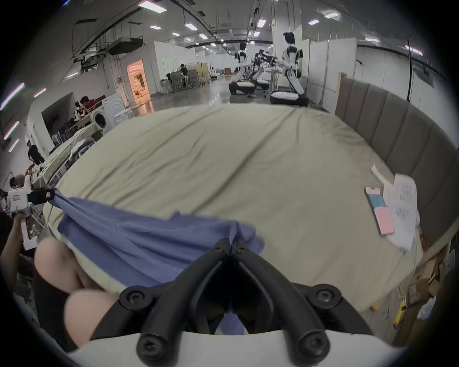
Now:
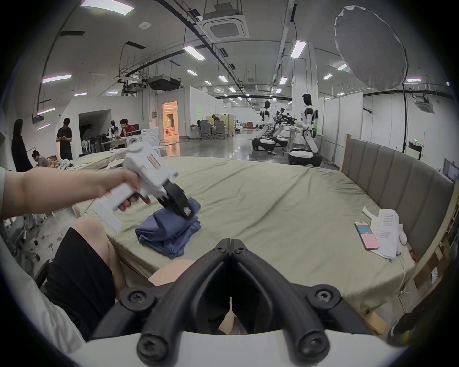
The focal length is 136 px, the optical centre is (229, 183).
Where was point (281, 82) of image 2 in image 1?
[259, 25]
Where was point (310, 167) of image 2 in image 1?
[296, 108]
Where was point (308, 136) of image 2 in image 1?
[291, 76]
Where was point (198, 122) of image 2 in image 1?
[168, 75]
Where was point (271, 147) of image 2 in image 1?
[251, 89]
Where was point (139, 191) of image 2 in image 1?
out of view
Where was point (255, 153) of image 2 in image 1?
[233, 98]
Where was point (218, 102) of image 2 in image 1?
[189, 52]
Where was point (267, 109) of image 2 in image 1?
[242, 50]
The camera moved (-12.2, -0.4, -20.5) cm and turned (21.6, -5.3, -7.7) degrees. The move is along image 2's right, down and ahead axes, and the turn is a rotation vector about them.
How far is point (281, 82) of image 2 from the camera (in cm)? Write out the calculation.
In image 1: (259, 25)
Lens distortion: too large to triangulate
Depth ≈ 598.3 cm
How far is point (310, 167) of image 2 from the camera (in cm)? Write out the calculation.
In image 1: (296, 108)
Lens distortion: too large to triangulate
Depth ≈ 112.2 cm
